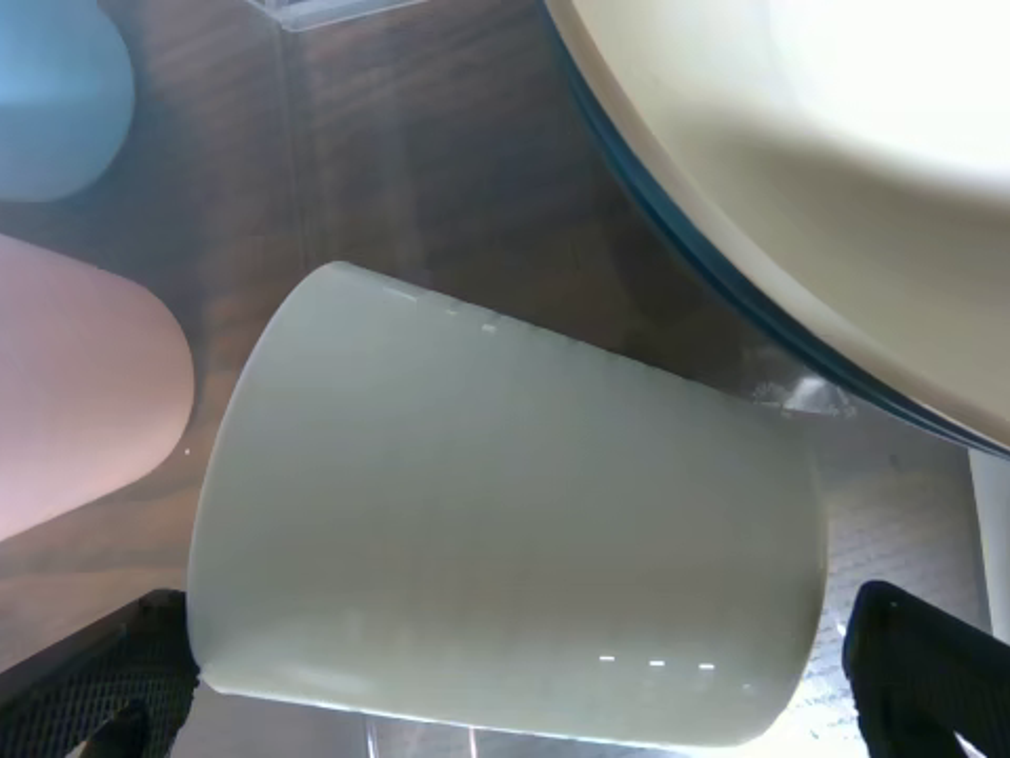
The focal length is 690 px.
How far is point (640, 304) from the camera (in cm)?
15.7
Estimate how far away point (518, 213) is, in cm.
16.2
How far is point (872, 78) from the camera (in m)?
0.142
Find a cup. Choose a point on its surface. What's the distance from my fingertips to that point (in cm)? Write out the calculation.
Where the fingertips would meet: pixel (500, 622), depth: about 9.5 cm
Cup: pixel (508, 537), depth: about 8.4 cm
Ahead = object depth - fingertip depth = 8.4 - 9.5 = -1.1 cm
Right of the fingertips: about 0.1 cm
Down from the fingertips: about -1.4 cm
Distance = sqrt(ahead^2 + right^2 + down^2) = sqrt((-1.1)^2 + 0.1^2 + (-1.4)^2) = 1.8 cm
